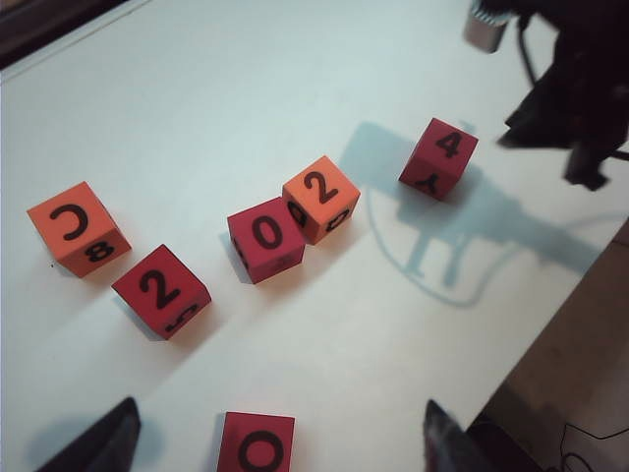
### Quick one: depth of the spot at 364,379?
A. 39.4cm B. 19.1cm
A

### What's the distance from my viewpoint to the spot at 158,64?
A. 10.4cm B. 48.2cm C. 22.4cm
B

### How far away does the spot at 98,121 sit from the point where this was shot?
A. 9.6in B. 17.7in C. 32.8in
B

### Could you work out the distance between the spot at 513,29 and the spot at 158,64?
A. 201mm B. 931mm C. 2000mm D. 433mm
D

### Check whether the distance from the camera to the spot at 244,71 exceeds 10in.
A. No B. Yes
B

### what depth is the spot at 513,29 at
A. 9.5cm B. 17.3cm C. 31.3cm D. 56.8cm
D

